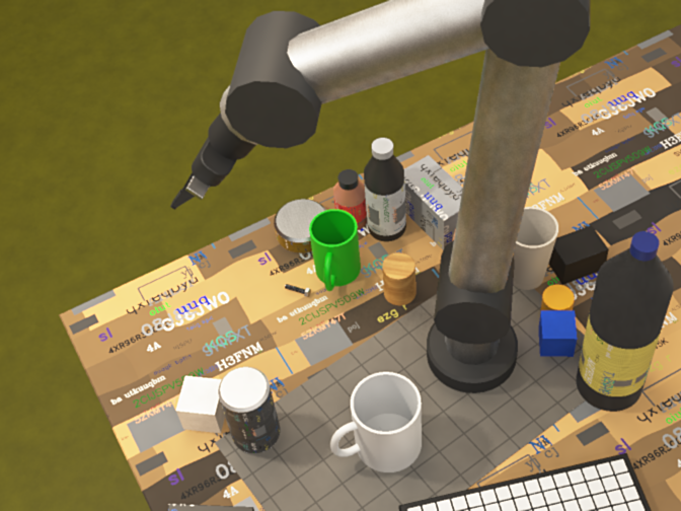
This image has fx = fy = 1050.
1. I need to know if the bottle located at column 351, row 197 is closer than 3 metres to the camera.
yes
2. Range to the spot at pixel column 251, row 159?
roughly 2.80 metres
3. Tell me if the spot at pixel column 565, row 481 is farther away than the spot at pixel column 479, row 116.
yes
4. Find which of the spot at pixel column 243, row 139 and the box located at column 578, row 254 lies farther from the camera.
the box located at column 578, row 254
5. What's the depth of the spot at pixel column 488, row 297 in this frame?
roughly 1.29 metres
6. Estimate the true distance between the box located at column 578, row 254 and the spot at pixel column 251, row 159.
roughly 1.44 metres
